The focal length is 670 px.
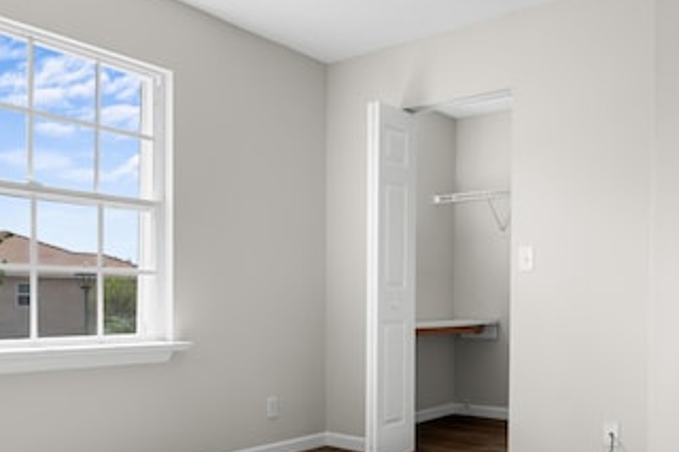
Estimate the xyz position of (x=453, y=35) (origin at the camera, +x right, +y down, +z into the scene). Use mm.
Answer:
(709, -1163, 4283)

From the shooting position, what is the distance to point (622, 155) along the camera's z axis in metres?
3.50

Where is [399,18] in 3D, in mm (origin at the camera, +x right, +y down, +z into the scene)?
(363, -1204, 4097)

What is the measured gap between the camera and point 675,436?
2502mm

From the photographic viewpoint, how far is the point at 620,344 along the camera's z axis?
340cm

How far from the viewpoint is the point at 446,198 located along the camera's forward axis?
5332 mm

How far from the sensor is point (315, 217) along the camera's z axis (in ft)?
15.4

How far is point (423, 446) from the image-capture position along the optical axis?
4.52 meters

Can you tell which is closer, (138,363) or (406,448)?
(138,363)

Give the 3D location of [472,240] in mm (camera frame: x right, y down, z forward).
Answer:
(1213, 147, 6078)

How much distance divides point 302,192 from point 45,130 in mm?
1719

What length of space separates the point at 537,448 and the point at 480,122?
128 inches

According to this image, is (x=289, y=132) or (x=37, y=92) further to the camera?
(x=289, y=132)

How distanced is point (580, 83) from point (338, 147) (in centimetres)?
172

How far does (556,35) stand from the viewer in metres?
3.80

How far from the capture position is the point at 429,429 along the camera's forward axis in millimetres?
5147

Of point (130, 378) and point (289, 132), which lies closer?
point (130, 378)

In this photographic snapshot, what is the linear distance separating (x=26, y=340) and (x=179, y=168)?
1.23 meters

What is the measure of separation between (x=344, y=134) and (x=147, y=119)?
56.3 inches

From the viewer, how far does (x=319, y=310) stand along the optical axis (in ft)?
15.3

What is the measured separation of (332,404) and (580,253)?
6.63 ft
